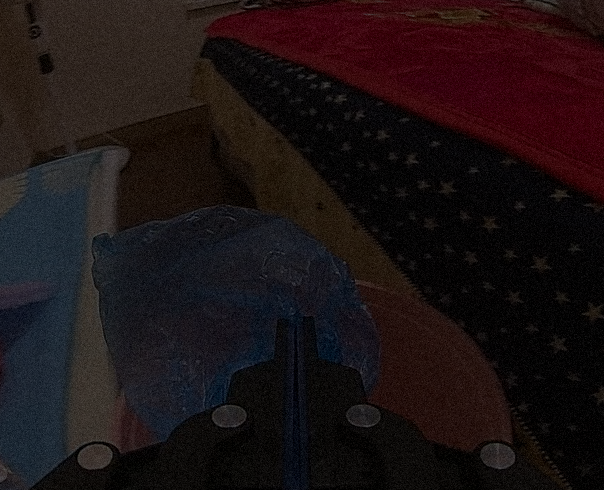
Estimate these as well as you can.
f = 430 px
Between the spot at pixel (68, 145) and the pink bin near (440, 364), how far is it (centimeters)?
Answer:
about 146.3 cm
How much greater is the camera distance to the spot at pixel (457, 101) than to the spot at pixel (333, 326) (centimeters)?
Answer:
about 15.3 cm
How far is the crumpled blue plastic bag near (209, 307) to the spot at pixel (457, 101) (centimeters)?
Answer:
about 23.5 cm
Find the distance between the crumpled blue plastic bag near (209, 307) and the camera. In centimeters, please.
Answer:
about 13.6 cm
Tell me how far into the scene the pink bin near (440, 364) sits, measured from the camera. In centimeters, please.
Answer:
about 30.7 cm
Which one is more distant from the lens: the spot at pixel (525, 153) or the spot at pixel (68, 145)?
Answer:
the spot at pixel (68, 145)
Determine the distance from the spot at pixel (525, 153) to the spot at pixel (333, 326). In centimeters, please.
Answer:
about 15.9 cm
